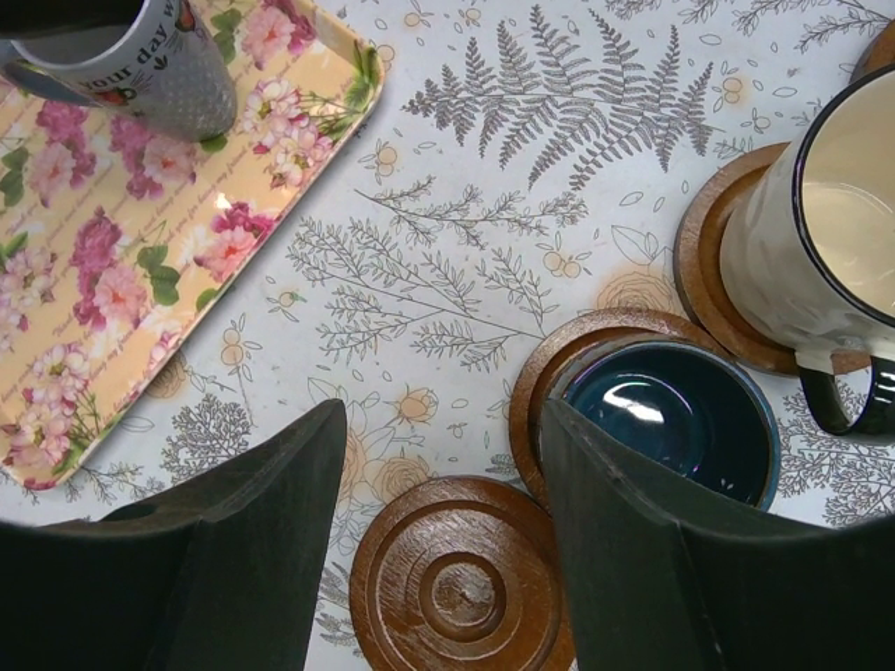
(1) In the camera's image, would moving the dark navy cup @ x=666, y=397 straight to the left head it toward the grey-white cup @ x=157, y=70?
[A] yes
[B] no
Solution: [A] yes
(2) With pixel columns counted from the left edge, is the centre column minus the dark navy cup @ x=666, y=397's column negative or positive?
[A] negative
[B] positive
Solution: [A] negative
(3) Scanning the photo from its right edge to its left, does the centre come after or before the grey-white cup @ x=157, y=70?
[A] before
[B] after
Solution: [A] before
